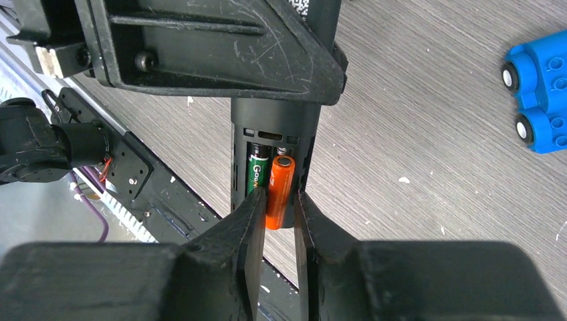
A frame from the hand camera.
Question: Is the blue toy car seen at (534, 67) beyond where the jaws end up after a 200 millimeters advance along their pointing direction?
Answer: No

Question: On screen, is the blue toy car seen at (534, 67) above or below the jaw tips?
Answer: Above

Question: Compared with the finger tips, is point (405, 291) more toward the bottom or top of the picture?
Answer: Bottom

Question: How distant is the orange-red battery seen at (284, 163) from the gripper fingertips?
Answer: 22 millimeters

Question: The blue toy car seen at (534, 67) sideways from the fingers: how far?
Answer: Right: 203 millimeters

